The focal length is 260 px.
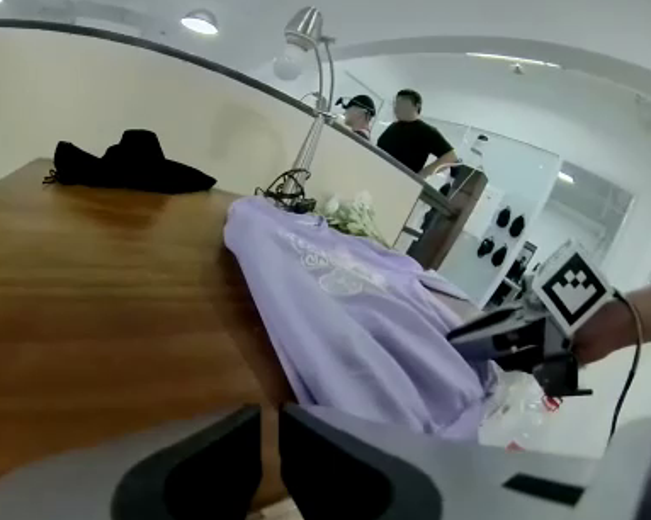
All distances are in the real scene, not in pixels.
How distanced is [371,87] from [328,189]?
3718 mm

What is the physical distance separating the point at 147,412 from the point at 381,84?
453.5 centimetres

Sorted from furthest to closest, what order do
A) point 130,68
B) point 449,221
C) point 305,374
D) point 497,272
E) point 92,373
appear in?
point 497,272 > point 449,221 > point 130,68 > point 305,374 > point 92,373

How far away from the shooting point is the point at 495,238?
300.9 centimetres

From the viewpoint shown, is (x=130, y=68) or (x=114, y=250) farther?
(x=130, y=68)

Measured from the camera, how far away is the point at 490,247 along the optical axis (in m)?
3.044

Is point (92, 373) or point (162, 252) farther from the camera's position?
point (162, 252)

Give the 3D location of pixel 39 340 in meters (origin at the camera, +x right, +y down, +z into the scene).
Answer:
(-0.155, 0.043, 0.083)

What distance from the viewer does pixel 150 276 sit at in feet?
0.601

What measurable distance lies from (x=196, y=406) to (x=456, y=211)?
65.98 inches

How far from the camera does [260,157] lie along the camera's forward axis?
1.975 feet

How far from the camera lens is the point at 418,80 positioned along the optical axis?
363.3cm

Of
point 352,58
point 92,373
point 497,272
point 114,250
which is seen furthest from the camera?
point 497,272

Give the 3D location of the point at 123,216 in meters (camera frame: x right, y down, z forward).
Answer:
(-0.243, -0.059, 0.251)

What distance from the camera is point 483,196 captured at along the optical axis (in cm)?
316.1

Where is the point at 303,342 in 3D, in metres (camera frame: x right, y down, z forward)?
(-0.014, 0.058, 0.176)

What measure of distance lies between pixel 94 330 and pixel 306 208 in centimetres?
47.0

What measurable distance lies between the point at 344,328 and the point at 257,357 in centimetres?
7.2

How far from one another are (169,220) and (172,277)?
0.482 ft

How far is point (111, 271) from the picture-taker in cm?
16.2

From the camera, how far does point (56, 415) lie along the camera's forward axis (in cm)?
6.2

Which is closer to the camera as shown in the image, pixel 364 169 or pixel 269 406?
pixel 269 406

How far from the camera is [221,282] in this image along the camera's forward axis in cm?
22.7
